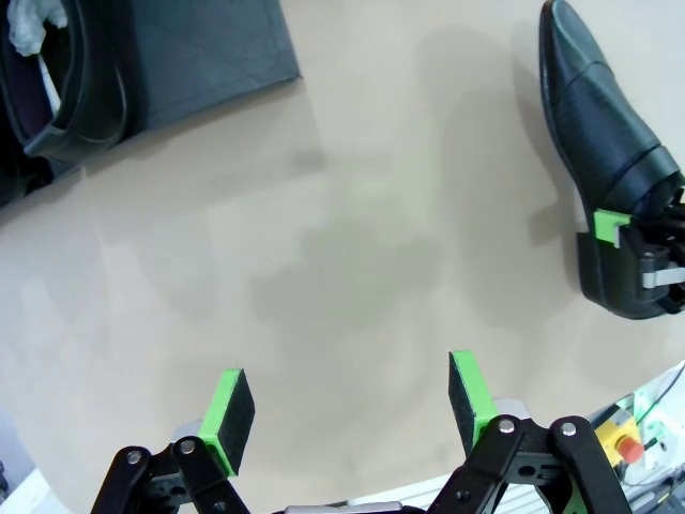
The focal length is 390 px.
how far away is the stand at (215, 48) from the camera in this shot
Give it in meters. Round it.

around 0.23 meters

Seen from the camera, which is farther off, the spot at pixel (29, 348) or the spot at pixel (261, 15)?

the spot at pixel (29, 348)

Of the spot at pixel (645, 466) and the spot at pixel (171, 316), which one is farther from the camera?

the spot at pixel (645, 466)

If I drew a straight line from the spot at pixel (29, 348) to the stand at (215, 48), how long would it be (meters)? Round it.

around 0.38 meters

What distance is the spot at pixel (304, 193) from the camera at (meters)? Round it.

around 0.32 meters

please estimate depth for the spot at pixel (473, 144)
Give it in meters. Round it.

around 0.32 meters

